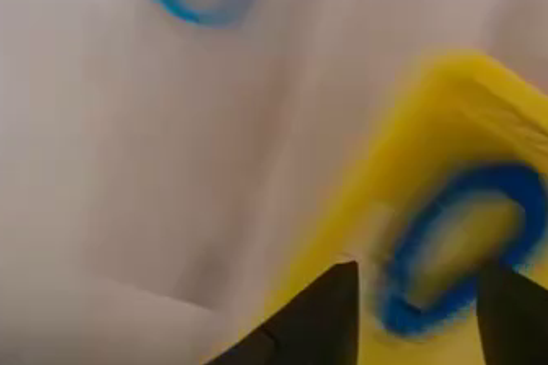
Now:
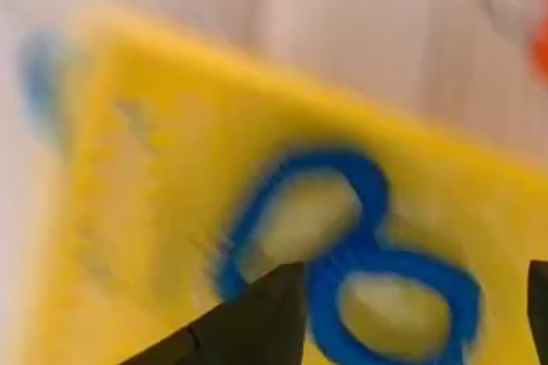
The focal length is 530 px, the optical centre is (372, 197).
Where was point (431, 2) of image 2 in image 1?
out of view
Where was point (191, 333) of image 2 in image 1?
on the gripper
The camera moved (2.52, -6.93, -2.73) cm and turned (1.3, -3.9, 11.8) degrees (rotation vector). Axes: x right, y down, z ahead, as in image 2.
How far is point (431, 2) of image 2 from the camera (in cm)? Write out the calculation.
Match in image 1: out of view, so can't triangulate
Depth by eye ≈ 14.2 cm
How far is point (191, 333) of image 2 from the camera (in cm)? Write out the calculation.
Match in image 1: it moves with the camera, so can't triangulate
Depth by eye ≈ 7.5 cm
